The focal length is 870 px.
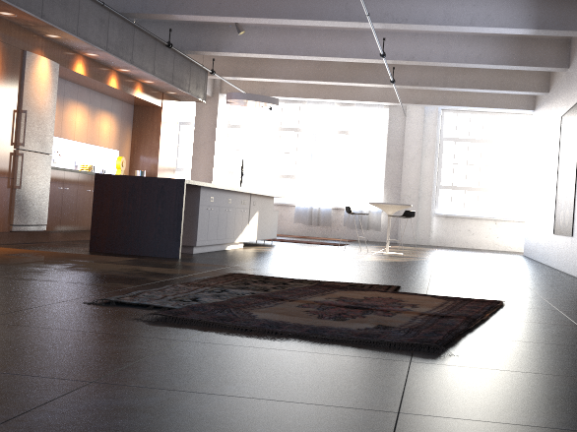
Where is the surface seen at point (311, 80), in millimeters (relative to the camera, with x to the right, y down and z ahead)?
(494, -2900, 18534)

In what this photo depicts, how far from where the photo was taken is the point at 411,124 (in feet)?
77.4

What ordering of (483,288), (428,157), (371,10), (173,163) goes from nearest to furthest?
(483,288) < (371,10) < (173,163) < (428,157)

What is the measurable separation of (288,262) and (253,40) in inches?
232

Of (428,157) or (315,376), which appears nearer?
(315,376)

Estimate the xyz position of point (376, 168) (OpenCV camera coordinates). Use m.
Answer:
(2.42, -1.30, 23.81)

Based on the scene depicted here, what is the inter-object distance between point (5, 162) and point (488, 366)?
815cm

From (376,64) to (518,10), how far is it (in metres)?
6.30

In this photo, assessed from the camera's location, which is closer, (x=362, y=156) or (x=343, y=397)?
(x=343, y=397)

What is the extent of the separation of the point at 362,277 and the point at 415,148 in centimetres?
1464

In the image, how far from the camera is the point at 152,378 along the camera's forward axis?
3.31 metres

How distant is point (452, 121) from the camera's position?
78.1 feet

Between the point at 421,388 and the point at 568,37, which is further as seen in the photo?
the point at 568,37

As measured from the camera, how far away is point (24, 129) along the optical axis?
36.3ft

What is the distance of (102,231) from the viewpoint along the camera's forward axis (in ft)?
35.3

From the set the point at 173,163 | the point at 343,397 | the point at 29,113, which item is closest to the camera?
the point at 343,397

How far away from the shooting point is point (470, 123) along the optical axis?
2371 centimetres

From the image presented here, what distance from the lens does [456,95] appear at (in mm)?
20804

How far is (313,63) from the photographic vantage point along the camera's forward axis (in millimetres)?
18536

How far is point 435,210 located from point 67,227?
1327cm

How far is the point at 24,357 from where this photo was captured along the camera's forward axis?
141 inches

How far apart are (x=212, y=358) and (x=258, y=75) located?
50.4 feet

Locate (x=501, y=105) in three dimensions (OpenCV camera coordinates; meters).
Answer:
(5.10, -2.64, 20.61)
